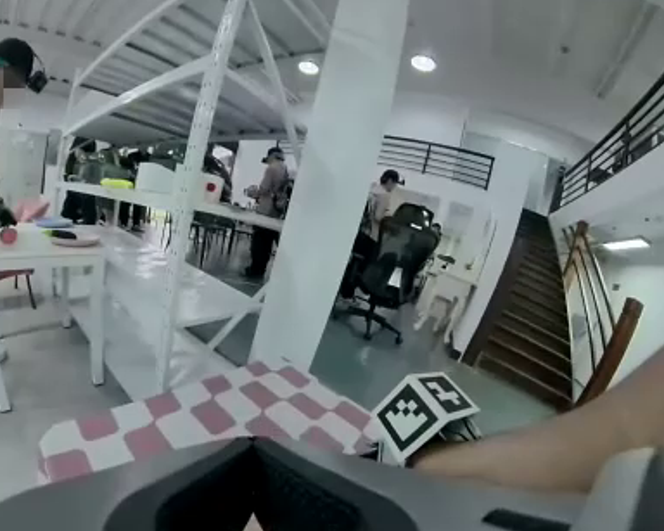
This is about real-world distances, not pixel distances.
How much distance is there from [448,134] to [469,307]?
4.532m

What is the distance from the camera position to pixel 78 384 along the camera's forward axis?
81.3cm

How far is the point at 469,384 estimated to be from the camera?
209.1cm

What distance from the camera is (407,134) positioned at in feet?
19.654

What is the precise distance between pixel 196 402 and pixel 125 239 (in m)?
1.805

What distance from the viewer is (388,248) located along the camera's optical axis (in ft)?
7.158

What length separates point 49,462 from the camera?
0.488ft

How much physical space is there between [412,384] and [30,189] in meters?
5.184

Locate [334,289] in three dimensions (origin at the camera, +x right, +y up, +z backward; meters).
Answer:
(0.014, -0.105, -1.177)

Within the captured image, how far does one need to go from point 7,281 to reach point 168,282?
2.503 meters

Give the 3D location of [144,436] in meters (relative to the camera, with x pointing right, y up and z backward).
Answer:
(-0.287, -0.274, -0.286)

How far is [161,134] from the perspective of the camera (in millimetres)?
1343

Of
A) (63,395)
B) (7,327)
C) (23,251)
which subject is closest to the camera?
(23,251)

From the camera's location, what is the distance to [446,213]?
227.24 inches

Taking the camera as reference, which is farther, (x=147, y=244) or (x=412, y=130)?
(x=412, y=130)

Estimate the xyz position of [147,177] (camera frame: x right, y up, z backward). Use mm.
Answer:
(-614, 341, -759)

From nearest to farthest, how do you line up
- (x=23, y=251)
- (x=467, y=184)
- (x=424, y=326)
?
(x=23, y=251), (x=424, y=326), (x=467, y=184)

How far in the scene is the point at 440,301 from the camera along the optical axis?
3406 millimetres

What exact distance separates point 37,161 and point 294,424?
506.6 cm

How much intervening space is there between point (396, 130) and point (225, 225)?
4540mm

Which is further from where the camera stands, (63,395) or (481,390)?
(481,390)

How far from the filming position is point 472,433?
24.9 centimetres

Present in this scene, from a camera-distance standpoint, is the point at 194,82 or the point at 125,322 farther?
the point at 125,322
